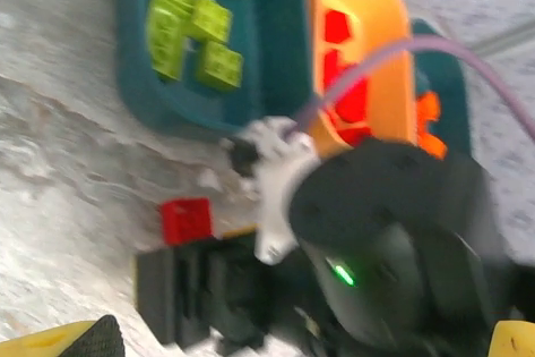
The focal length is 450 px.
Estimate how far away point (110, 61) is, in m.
0.329
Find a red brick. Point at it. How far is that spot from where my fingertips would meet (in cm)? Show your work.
Where the fingertips would meet: at (302, 345), depth ≈ 9.3 cm
Red brick: at (187, 220), depth ≈ 32.5 cm
Ahead = object depth − fingertip depth = 32.5 − 9.3 = 23.2 cm
Right of the fingertips ≈ -8.1 cm
Down from the fingertips ≈ -0.5 cm
Distance = √(ahead² + right² + down²) = √(23.2² + (-8.1)² + (-0.5)²) = 24.6 cm
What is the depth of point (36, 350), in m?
0.075
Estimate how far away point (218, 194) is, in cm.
37.6
